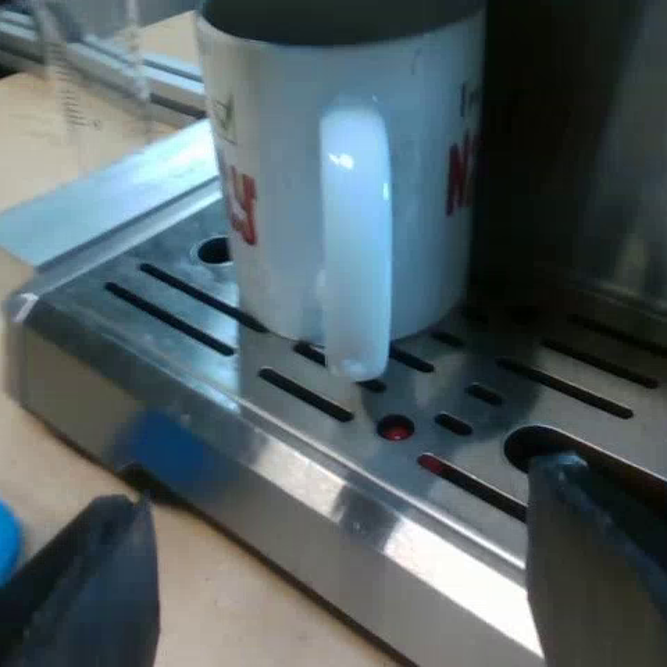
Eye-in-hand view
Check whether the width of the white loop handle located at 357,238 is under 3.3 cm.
Yes

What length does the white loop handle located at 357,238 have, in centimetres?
6.9 cm

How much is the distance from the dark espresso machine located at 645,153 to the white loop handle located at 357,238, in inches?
4.1 in

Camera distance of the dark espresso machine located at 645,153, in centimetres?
24.9 cm

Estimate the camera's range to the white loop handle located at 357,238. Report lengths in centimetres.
19.9 cm

